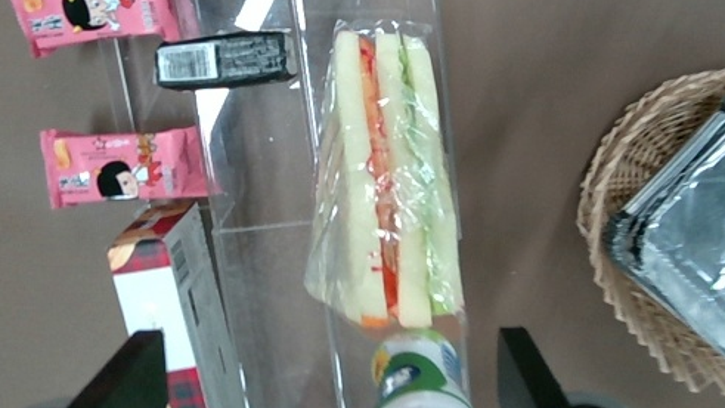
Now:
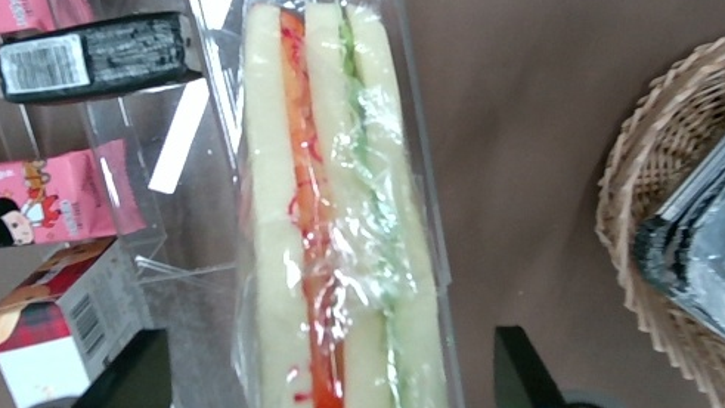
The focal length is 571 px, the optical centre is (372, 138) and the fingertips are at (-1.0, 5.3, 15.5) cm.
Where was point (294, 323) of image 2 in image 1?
[371, 228]
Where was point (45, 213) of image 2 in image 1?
[149, 175]
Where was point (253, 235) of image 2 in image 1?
[344, 178]
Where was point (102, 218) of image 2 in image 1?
[192, 182]
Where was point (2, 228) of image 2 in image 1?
[115, 184]
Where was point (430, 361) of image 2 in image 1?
[451, 261]
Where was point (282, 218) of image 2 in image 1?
[363, 168]
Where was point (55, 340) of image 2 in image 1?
[159, 268]
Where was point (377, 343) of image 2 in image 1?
[419, 246]
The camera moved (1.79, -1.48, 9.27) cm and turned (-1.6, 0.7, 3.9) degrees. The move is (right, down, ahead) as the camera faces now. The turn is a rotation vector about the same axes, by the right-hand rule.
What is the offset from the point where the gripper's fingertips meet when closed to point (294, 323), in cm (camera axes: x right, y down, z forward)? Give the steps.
In image 1: (371, 228)
Lens distortion: small
Without the rotation = (371, 228) rotated by (1.6, -0.7, -3.9) degrees = (370, 212)
Shift in y = 212 − 323 = -111 px
Pixels from centre = 212 − 138 = 74 px
Depth = (focal length × move down − pixels from centre × move ahead) / shift = (571 × (-1.48) − 74 × 9.27) / (-111) = (-845.08 − 685.98) / (-111) = -1531.06 / (-111) = 13.8 cm
Right of the camera = (x − centre x) × depth / focal length = (294 − 372) × 13.8 / 571 = -1.9 cm
Down from the camera = (y − centre y) × depth / focal length = (323 − 138) × 13.8 / 571 = 4.5 cm
Offset = (right, down, depth) − fingertips = (-1.9, 4.5, 13.8) − (-1.0, 5.3, 15.5) = (-0.9, -0.8, -1.7) cm
Between the fingers? maybe
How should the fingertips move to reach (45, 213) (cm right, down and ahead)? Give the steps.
In image 1: (149, 175)
Lens distortion: small
Without the rotation = (149, 175) rotated by (1.6, -0.7, -3.9) degrees = (144, 175)
Shift in x = 144 − 45 = 99 px
Pixels from centre = 144 − 372 = -228 px
Depth = (focal length × move right − pixels from centre × move ahead) / shift = (571 × 1.79 − (-228) × 9.27) / 99 = (1022.09 − (-2113.56)) / 99 = 3135.65 / 99 = 31.7 cm
Right of the camera ≈ -18.4 cm
Down from the camera ≈ 4.2 cm
Offset = (right, down, depth) − fingertips = (-18.4, 4.2, 31.7) − (-1.0, 5.3, 15.5) = (-17.4, -1.1, 16.2) cm
Between the fingers? no
